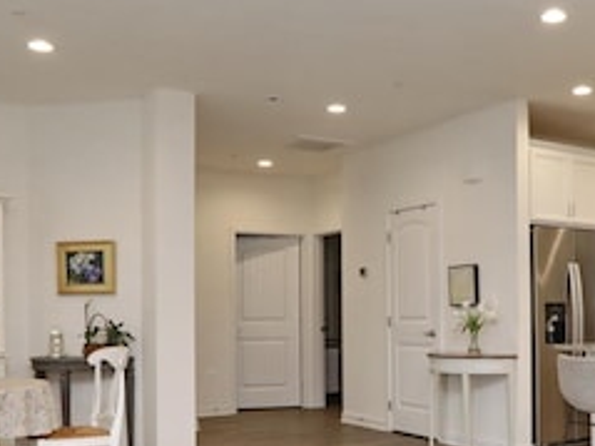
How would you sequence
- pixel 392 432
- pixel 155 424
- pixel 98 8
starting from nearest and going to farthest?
pixel 98 8, pixel 155 424, pixel 392 432

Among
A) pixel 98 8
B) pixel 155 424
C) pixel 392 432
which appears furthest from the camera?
pixel 392 432

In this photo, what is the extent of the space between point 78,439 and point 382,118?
364cm

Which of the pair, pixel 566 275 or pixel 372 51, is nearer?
pixel 372 51

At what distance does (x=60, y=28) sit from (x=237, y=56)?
102 centimetres

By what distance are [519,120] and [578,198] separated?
901 mm

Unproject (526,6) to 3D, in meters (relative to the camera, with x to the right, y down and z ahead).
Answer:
(1.24, -1.16, 4.30)

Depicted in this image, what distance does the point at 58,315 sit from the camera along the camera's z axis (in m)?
6.63

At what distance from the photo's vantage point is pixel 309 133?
295 inches

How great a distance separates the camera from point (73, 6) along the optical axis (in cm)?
465

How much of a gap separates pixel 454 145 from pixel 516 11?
2491 millimetres

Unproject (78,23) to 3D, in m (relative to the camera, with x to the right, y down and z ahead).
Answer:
(-1.17, -1.08, 4.92)

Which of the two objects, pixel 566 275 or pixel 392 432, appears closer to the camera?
pixel 566 275

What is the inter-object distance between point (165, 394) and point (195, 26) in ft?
8.59

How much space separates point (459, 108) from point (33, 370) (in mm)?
3822

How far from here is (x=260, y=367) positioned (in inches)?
378

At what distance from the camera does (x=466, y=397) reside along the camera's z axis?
5936 mm

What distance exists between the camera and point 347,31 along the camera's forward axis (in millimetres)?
4842

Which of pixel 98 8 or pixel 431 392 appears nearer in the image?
pixel 98 8

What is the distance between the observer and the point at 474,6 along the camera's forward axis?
4.35 m

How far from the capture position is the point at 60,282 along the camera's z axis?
664 cm

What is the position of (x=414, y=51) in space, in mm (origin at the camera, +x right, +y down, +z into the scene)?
(756, -1070, 5137)

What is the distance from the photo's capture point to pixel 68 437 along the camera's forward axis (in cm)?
465
